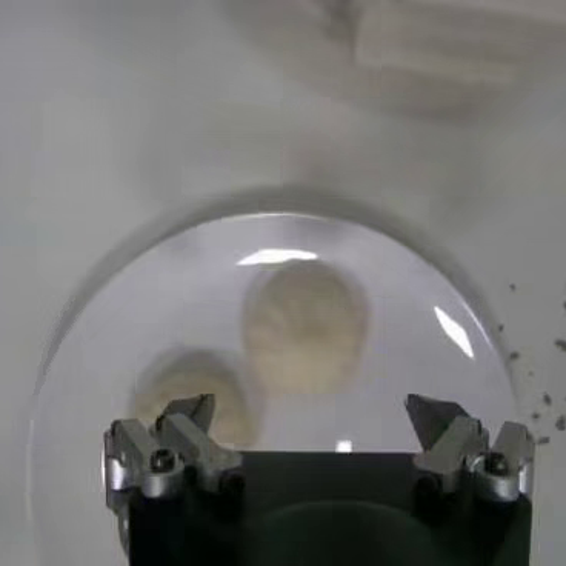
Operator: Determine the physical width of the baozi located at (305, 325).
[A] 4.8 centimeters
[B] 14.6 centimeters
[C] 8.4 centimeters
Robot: [C] 8.4 centimeters
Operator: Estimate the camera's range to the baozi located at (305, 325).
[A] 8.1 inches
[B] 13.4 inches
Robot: [B] 13.4 inches
